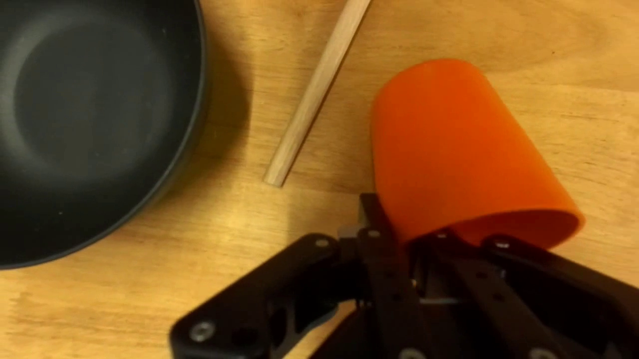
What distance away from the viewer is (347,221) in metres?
0.210

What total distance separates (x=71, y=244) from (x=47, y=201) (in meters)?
0.072

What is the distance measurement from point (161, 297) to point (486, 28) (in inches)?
9.61

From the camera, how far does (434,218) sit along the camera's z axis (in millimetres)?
127

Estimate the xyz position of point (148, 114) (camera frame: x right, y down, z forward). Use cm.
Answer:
(-10.0, -3.8, 21.2)

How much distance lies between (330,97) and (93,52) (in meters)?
0.141

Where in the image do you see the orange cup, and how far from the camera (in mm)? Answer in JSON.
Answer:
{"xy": [460, 150], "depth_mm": 138}

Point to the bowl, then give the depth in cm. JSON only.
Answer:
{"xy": [94, 99], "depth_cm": 21.4}

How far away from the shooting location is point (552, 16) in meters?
0.213

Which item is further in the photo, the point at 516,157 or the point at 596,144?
the point at 596,144

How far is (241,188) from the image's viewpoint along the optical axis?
212mm

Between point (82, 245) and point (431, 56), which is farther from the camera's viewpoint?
point (431, 56)

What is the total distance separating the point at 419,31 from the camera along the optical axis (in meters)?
0.214

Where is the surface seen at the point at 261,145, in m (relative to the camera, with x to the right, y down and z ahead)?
(-0.034, -0.021, 0.213)

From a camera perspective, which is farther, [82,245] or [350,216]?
[350,216]

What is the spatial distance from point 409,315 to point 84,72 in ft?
0.746

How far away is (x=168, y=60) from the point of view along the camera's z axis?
21.1 centimetres

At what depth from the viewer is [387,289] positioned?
0.091 metres

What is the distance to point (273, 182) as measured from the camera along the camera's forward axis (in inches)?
8.14
